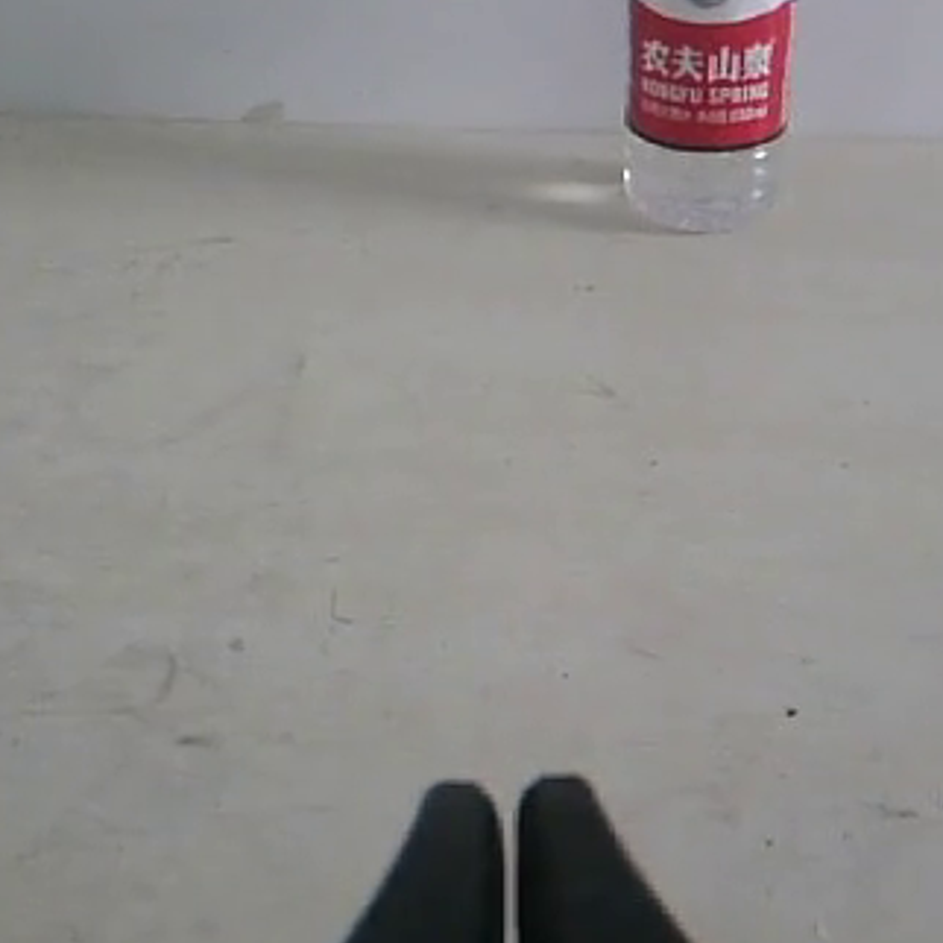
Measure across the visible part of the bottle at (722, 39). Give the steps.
Physical span ~ 5.8 cm
Endpoints: (630, 38), (788, 41)
Span in pixels = sqrt((788 - 630)**2 + (41 - 38)**2) = 158 px
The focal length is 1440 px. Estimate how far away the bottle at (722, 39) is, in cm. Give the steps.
Distance = focal length * physical span / span in pixels = 1440 * 5.8 / 158 = 52.9 cm
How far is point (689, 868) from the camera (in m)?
0.33
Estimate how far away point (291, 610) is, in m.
0.40
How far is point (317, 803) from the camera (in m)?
0.35
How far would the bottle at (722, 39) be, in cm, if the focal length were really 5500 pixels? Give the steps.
Distance = focal length * physical span / span in pixels = 5500 * 5.8 / 158 = 201.9 cm
